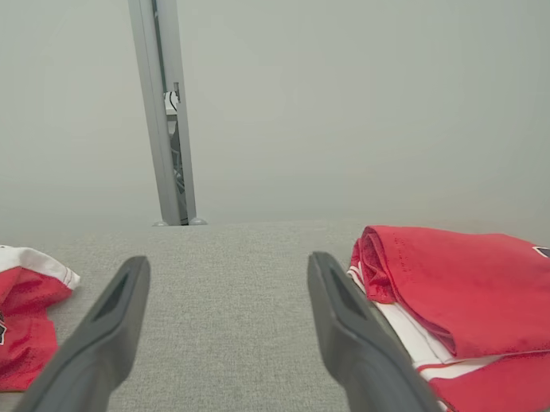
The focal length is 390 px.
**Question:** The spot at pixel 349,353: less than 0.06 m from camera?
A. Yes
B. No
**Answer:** B

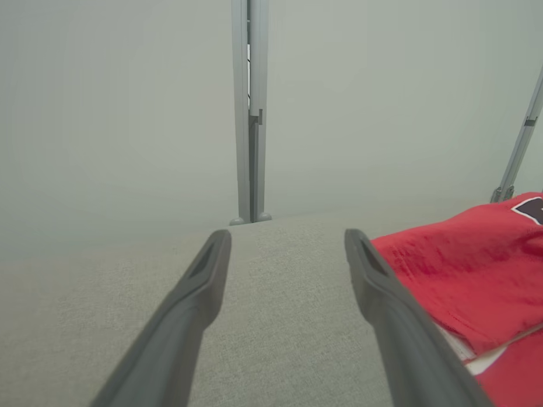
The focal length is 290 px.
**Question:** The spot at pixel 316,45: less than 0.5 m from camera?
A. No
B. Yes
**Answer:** A

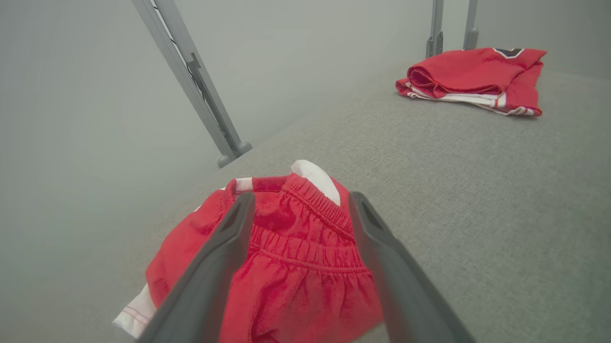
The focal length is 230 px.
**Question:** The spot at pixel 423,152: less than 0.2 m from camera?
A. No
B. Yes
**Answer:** A

